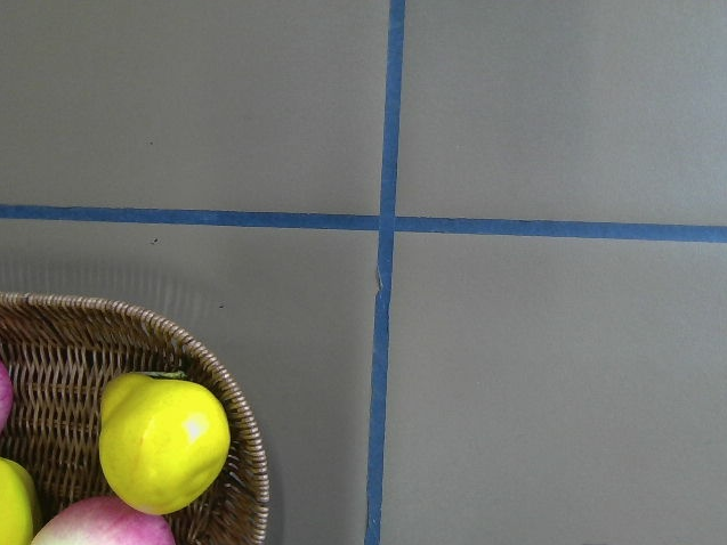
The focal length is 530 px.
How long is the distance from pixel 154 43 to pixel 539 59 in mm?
256

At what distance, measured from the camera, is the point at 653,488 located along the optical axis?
0.324 meters

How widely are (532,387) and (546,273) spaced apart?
0.072 m

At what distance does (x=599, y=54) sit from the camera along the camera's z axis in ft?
1.076

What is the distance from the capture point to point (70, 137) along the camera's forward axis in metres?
0.367

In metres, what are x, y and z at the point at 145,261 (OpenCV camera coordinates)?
(-0.148, -0.007, 0.359)

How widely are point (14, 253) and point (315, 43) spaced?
0.836 ft

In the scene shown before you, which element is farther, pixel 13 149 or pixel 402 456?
pixel 13 149

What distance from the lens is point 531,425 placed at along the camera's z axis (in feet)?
1.089

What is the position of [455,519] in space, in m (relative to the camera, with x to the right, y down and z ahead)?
(0.059, 0.157, 0.336)

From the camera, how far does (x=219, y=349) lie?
1.159ft

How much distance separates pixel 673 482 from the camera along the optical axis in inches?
12.69

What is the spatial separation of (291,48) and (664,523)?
15.10 inches

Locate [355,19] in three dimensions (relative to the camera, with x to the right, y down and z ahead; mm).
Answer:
(-5, -166, 345)

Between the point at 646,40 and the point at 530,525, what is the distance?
31.1 cm

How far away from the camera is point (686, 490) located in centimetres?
32.1

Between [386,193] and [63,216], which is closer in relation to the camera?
[386,193]

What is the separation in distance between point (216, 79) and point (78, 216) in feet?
0.440

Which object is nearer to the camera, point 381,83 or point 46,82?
point 381,83

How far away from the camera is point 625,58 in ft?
1.070

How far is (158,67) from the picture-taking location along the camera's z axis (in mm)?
360
